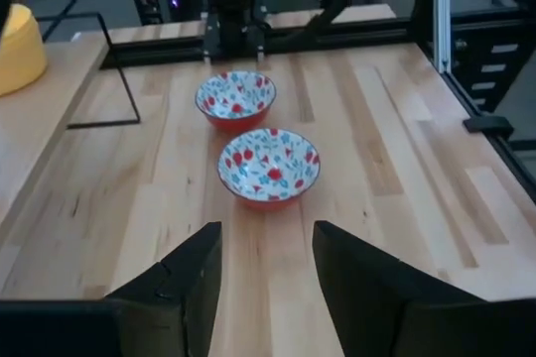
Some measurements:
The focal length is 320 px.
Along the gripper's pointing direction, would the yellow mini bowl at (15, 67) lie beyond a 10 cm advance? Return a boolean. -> True
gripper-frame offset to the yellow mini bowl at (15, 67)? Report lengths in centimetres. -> Left: 25.7 cm, up: 5.4 cm, forward: 26.9 cm.
